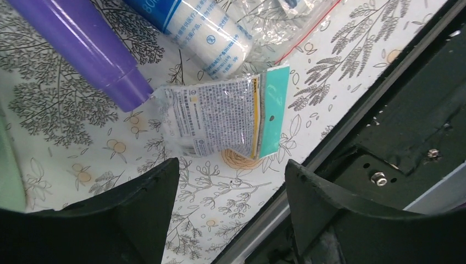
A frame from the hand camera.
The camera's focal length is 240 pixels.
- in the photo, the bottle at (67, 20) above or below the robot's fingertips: above
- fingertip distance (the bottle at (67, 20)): 11.8cm
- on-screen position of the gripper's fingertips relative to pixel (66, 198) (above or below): above
